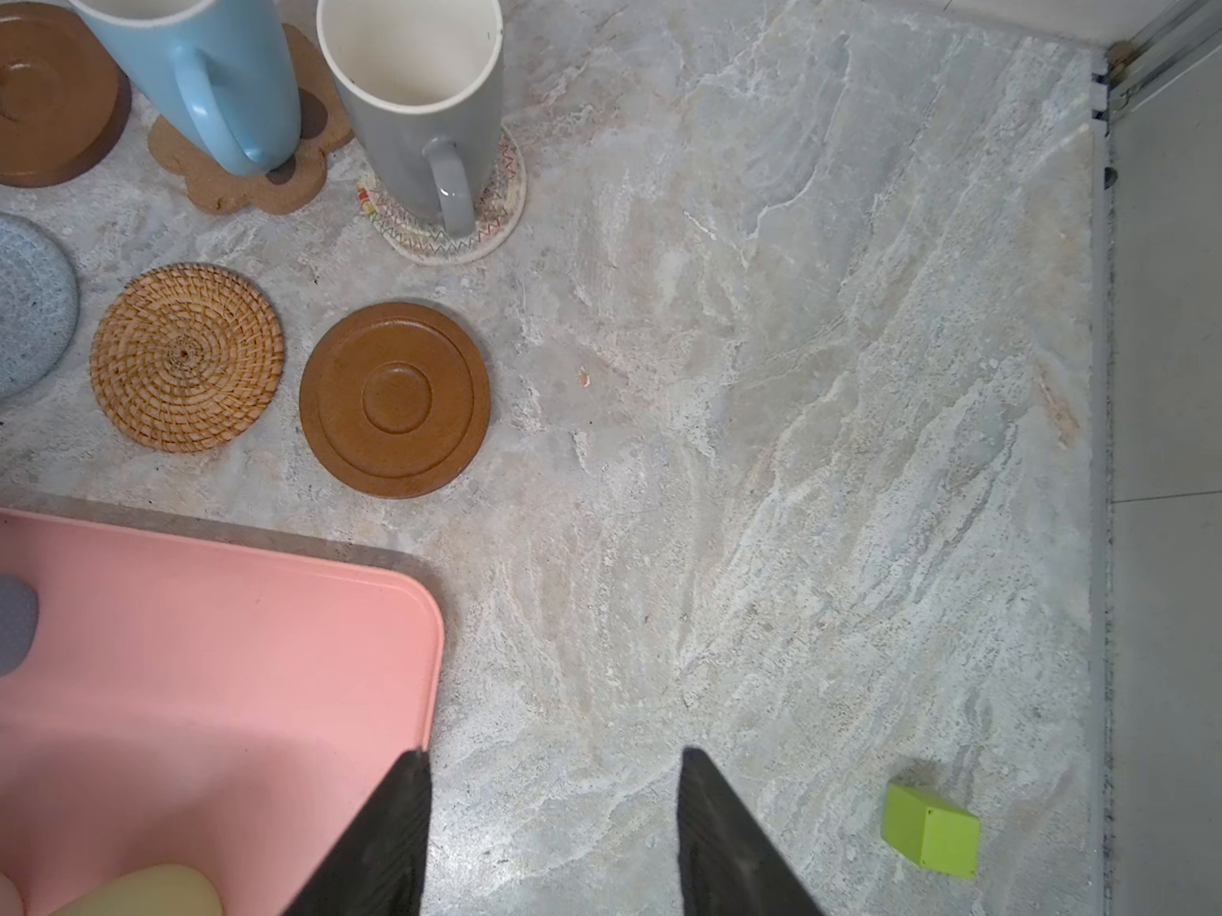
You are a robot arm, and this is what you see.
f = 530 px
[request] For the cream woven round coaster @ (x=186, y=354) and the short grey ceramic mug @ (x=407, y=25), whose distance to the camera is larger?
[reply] The cream woven round coaster
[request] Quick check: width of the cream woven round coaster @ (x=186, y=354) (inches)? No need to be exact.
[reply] 4 in
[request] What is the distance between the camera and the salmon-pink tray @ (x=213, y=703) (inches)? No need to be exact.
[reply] 11 in
